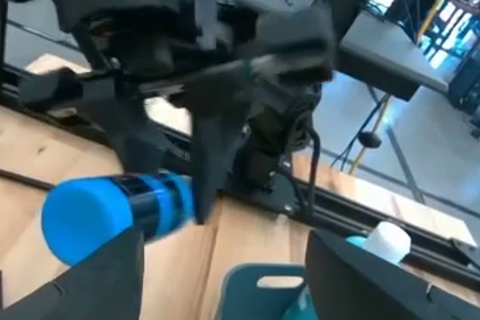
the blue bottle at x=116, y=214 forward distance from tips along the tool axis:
4.5cm
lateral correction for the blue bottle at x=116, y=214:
Left
